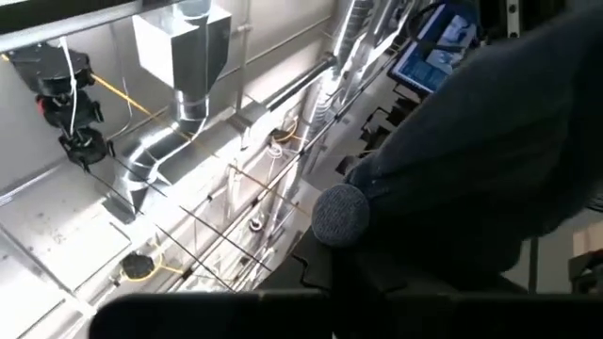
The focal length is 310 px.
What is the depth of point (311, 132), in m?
5.133
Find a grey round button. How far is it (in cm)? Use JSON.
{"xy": [340, 216], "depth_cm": 8.5}
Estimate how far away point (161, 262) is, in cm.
335.9
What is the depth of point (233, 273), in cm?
435.8
